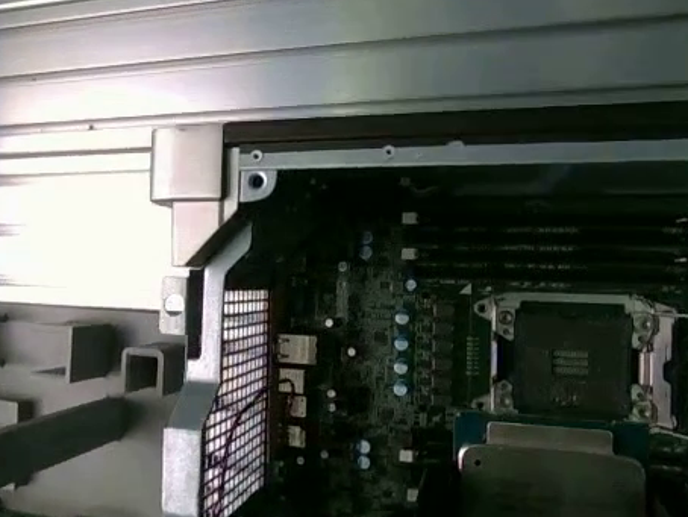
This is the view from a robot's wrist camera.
- point (617,387) depth: 0.292 m.
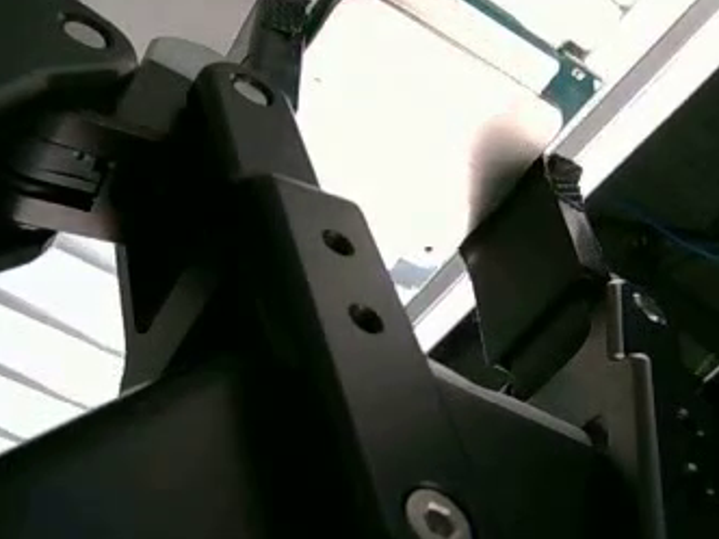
- point (605,462) depth: 0.100 m.
